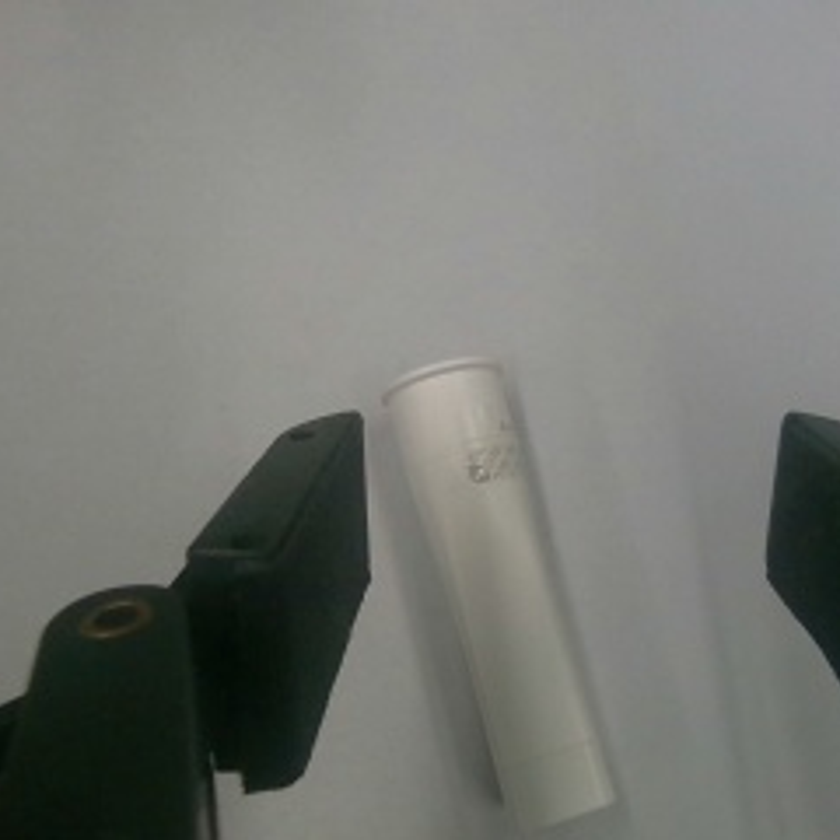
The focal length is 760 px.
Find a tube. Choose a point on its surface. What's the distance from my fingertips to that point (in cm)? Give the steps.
Where the fingertips would meet: at (547, 464), depth: about 11.2 cm
Tube: at (498, 593), depth: about 14.2 cm
Ahead = object depth - fingertip depth = 14.2 - 11.2 = 3.0 cm
Right of the fingertips: about -0.7 cm
Down from the fingertips: about 2.6 cm
Total distance = sqrt(ahead^2 + right^2 + down^2) = sqrt(3.0^2 + (-0.7)^2 + 2.6^2) = 4.0 cm
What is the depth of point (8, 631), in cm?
15.5
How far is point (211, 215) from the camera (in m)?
0.184
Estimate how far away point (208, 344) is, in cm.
17.5
